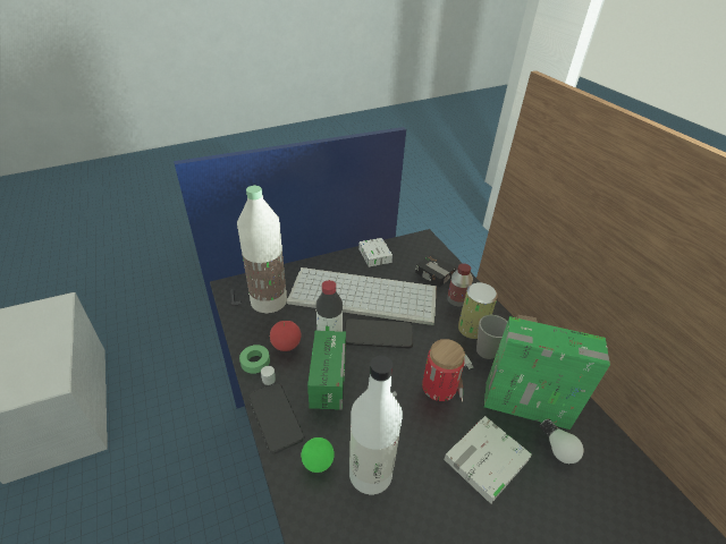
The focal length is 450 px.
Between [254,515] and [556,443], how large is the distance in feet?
3.824

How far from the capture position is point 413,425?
864 millimetres

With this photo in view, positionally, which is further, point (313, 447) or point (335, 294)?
point (335, 294)

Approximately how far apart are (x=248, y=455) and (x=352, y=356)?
0.981 m

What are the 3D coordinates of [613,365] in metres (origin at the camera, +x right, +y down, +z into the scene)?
(0.651, 0.244, 1.173)

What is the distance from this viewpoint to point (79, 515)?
153.2cm

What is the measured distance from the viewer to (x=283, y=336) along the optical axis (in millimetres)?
952

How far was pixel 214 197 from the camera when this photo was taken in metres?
1.255

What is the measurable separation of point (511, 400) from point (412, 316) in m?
0.298

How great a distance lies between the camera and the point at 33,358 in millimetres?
1567

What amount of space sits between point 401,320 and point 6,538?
59.73 inches

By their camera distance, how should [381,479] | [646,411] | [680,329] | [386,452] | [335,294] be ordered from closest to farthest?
1. [386,452]
2. [381,479]
3. [335,294]
4. [680,329]
5. [646,411]

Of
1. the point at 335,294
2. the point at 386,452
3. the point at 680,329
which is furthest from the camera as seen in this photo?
the point at 680,329

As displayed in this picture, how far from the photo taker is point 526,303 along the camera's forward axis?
1.427 metres

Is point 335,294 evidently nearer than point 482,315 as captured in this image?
Yes

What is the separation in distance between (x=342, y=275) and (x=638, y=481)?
74.7 cm

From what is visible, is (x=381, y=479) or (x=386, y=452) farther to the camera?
(x=381, y=479)

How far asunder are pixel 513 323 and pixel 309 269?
56.9cm

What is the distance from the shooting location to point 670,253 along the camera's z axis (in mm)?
959

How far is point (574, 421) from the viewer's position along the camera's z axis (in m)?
0.849

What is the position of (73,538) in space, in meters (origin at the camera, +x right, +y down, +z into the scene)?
(-0.950, 0.875, 1.476)

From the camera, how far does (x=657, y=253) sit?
3.237ft

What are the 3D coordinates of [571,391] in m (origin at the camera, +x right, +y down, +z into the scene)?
(0.371, 0.213, 0.804)
